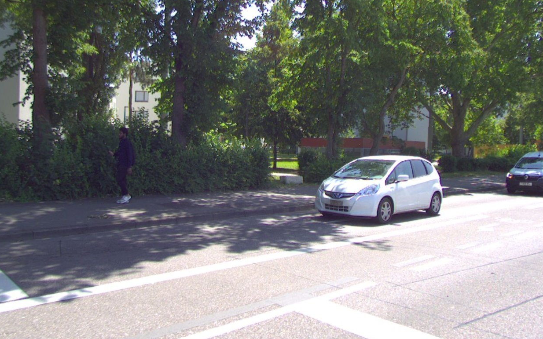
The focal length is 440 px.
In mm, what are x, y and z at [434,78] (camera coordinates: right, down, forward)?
(8666, -4774, 24910)

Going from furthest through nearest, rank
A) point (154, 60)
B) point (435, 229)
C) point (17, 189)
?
point (154, 60)
point (17, 189)
point (435, 229)

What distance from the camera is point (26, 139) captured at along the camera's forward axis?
472 inches

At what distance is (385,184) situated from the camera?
10.4 metres

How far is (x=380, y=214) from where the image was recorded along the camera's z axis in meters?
10.2

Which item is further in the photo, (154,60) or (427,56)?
(427,56)

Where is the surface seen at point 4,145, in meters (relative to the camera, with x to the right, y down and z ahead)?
(-6.61, -0.55, 10.03)

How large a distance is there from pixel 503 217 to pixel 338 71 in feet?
35.4

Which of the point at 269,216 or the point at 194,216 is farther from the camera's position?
the point at 269,216

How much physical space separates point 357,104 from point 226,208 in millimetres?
11497

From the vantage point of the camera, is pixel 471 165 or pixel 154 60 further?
pixel 471 165

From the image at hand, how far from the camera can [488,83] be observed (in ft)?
101

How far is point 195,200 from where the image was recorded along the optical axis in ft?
38.0

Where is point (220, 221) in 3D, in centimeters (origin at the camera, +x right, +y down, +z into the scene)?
(-114, 110, 957)

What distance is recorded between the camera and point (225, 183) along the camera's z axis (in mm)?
14283

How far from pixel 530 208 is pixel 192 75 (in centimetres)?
1090

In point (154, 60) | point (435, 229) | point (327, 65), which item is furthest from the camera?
point (327, 65)

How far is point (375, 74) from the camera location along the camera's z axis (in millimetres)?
20413

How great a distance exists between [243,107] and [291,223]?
74.4 feet

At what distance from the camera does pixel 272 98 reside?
21344 millimetres

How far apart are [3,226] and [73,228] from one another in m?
1.19

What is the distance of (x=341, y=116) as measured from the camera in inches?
773

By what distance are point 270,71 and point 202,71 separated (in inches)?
637
